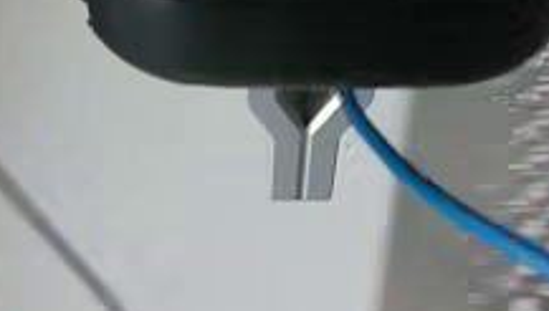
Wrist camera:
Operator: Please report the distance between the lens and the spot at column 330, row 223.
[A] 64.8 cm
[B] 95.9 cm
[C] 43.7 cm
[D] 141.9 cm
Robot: C
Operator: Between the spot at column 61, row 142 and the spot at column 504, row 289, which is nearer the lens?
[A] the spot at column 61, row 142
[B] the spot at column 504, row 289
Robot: B
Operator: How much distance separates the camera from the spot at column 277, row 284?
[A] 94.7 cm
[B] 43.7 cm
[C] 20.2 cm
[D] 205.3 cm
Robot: B
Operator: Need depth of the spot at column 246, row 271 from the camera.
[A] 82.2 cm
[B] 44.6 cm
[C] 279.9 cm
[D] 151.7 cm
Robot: B
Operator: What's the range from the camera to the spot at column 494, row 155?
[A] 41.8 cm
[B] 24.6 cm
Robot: A
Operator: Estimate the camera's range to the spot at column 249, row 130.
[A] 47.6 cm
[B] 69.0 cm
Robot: A
